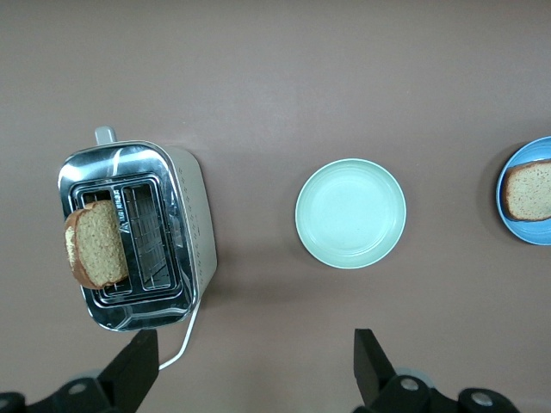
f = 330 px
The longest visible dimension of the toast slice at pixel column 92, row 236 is 103 millimeters.
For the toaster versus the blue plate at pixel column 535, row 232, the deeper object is the blue plate.
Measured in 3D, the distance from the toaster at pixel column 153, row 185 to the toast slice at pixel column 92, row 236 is 95 millimeters.
